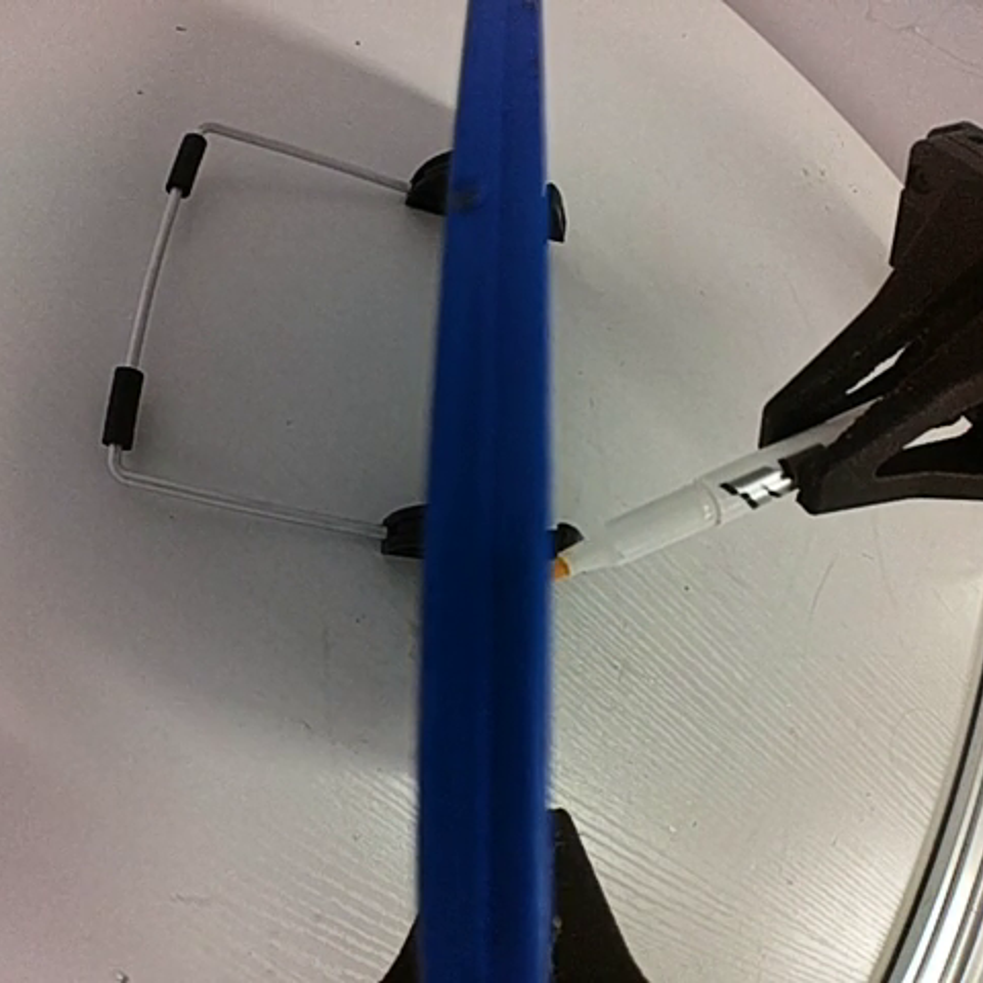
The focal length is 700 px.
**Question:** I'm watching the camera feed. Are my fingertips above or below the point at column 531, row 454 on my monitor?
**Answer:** The fingertips appear below the point at column 531, row 454 in the photo.

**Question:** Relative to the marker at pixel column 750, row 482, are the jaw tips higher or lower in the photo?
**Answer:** In the photo, the jaw tips appear lower than the marker at pixel column 750, row 482.

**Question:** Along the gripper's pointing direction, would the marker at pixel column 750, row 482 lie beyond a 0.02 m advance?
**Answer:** yes

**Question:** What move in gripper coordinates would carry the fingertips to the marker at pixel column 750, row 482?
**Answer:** Go 4.2 cm right, 3.3 cm up and 5.0 cm forward.

